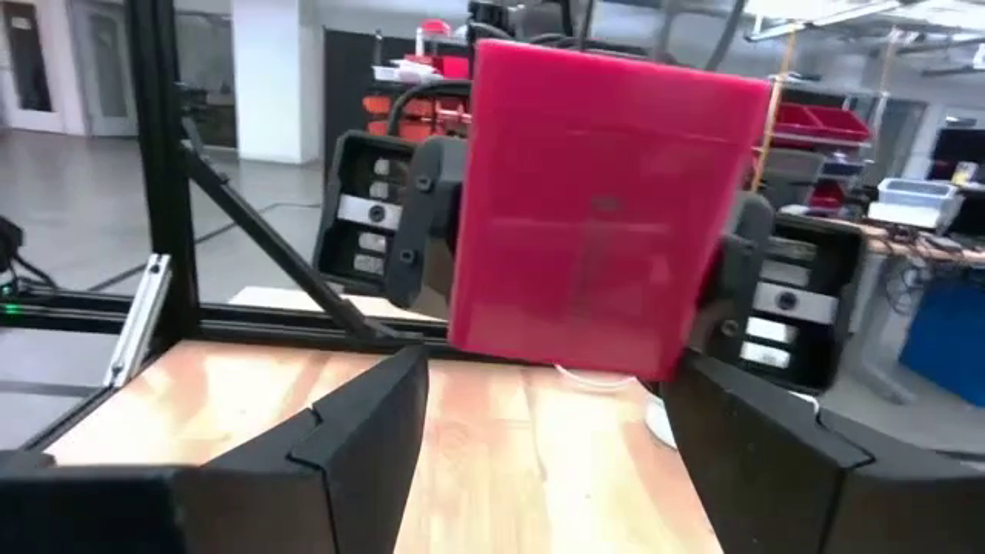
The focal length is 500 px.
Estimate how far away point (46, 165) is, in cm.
416.8
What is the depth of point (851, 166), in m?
3.541
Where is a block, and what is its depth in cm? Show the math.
Position in the image: (608, 208)
Edges: (575, 367), (625, 59)
Span in the image = sqrt((625 - 575)**2 + (367 - 59)**2) = 312 px
True span ~ 5.6 cm
Distance = focal length * true span / span in the image = 500 * 5.6 / 312 = 9.0 cm
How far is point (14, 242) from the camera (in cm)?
59.3
